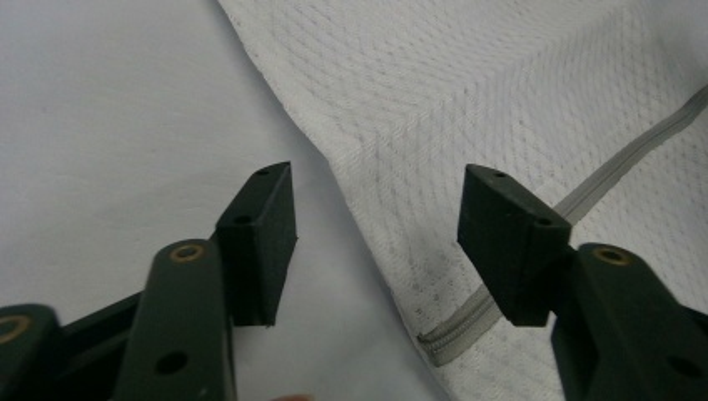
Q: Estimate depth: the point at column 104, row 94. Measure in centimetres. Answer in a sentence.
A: The distance between the lens and the point at column 104, row 94 is 10.7 centimetres.
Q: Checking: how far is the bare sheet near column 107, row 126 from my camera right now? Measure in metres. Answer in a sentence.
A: The bare sheet near column 107, row 126 sits 0.105 metres from the camera.
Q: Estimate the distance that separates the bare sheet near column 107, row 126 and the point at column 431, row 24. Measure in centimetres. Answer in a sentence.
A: Measured point to point, the bare sheet near column 107, row 126 and the point at column 431, row 24 are 13.3 centimetres apart.
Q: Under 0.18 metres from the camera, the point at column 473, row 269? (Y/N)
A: Y
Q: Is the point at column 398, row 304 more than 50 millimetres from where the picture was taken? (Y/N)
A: Y
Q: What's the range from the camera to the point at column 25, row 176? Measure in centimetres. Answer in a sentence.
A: From the lens, the point at column 25, row 176 is about 9.5 centimetres away.
